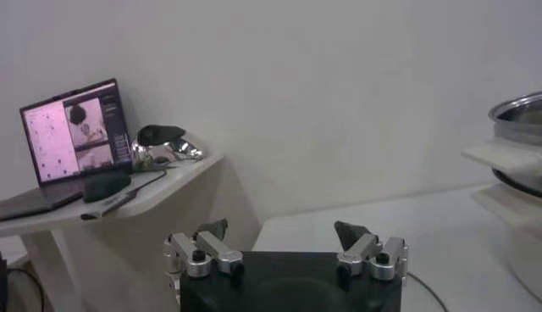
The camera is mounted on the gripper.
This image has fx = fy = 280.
Measure how far the surface at 235,136 and the surface at 420,254 are from each other. (in cm) Just the number. -> 49.2
How far is the surface at 98,76 from me, looking through this camera? (in cm) Just the number. -> 76.9
Looking at this photo, is the surface at 47,42 or the surface at 420,254 farther from where the picture was taken? -> surface at 47,42
how far away is the surface at 65,194 from the camera in this shot
(in cm) Just the number. -> 59.6
Please compute the straight-line distance between the surface at 65,194 and the surface at 466,125. (in cm) Just the number. -> 89.7
From the camera, how far is the surface at 132,25? (in cm) Just the number. -> 71.4
how far away is the surface at 235,136 from the camera in this shot
(in cm) Just the number. -> 73.6
